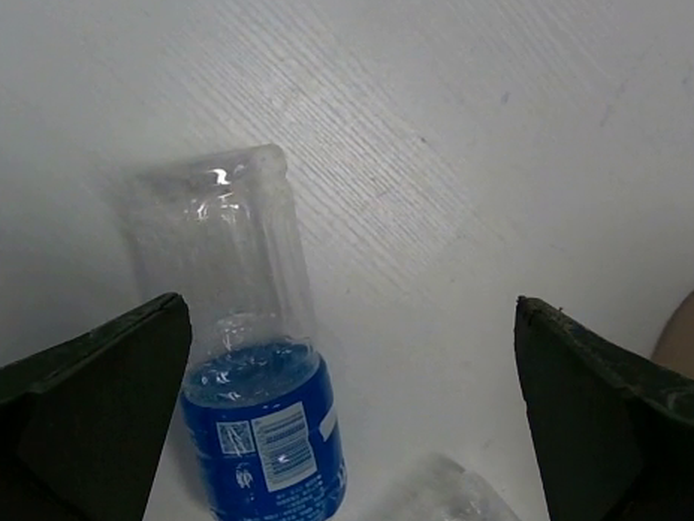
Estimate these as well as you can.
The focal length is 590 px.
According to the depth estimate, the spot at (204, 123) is 0.269 metres from the camera.
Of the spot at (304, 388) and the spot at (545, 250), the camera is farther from the spot at (545, 250).
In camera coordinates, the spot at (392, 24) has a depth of 0.284 metres.
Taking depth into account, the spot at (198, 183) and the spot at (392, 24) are 0.122 metres apart.
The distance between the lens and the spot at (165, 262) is 0.273 metres.
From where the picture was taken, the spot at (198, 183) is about 0.271 metres away.
